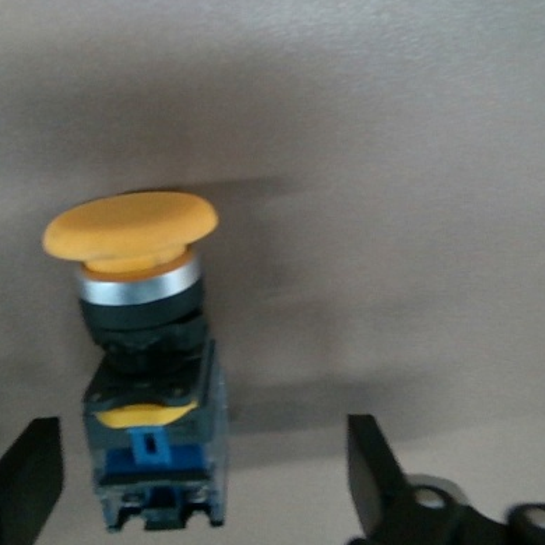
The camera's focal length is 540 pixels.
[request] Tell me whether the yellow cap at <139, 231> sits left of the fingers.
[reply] yes
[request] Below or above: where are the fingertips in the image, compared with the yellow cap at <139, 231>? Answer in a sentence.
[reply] In the image, the fingertips are below the yellow cap at <139, 231>.
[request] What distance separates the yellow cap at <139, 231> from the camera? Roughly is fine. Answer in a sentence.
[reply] The depth is 121 mm.
